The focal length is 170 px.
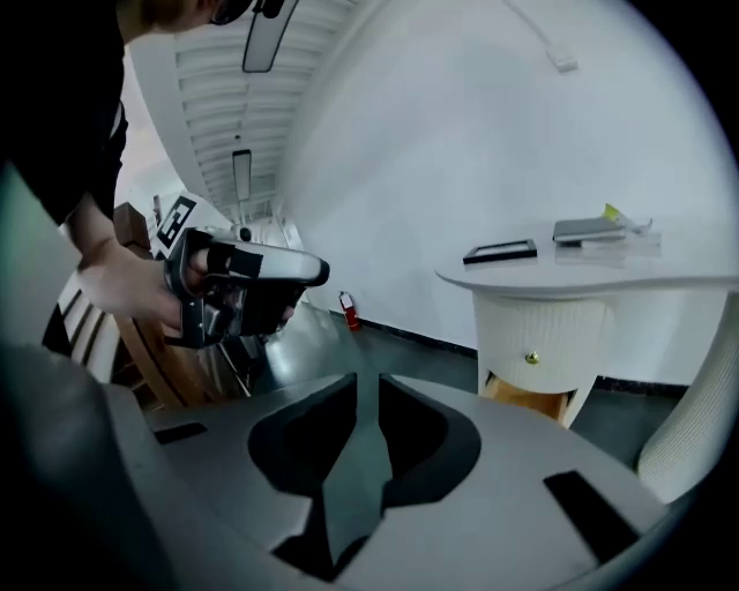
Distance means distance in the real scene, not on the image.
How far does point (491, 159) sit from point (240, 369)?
7.850 ft

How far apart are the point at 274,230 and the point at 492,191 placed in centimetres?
422.1

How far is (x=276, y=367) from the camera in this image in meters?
1.650

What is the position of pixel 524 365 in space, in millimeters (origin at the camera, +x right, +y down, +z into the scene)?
(313, 144, 271)

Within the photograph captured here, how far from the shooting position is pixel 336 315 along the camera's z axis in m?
2.537

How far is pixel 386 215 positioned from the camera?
1064 mm

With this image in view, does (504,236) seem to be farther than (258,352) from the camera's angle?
No

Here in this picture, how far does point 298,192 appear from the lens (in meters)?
1.886

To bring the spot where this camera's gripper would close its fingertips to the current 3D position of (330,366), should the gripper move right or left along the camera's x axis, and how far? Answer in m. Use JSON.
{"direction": "left", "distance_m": 0.337}

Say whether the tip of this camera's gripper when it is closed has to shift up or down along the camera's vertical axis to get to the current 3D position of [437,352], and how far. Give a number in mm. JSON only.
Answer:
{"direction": "down", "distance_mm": 363}

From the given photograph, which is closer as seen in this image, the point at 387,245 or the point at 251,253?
the point at 251,253

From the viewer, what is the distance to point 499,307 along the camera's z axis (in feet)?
0.971

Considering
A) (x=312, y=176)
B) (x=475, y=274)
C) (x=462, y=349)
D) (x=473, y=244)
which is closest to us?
(x=475, y=274)

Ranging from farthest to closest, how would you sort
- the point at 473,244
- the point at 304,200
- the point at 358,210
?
the point at 304,200
the point at 358,210
the point at 473,244

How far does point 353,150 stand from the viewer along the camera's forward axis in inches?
39.39

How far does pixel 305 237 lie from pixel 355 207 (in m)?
1.281

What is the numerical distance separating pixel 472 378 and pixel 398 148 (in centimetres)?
134.4

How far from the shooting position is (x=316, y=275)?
0.475 feet

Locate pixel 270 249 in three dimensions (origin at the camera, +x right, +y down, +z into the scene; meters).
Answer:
(-0.079, -0.035, 0.125)

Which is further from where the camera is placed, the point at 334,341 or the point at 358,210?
the point at 334,341

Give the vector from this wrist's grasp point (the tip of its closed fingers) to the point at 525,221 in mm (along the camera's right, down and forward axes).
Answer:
(608, -339, 407)

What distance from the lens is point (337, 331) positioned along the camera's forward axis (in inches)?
79.70

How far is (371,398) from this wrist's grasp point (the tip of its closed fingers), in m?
1.058

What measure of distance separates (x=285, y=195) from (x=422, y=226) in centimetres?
233.6

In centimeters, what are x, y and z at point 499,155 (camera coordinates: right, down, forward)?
(49.5, -53.7, 47.1)

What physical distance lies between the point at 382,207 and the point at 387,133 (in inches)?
17.51

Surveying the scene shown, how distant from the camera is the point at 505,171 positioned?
48.7cm
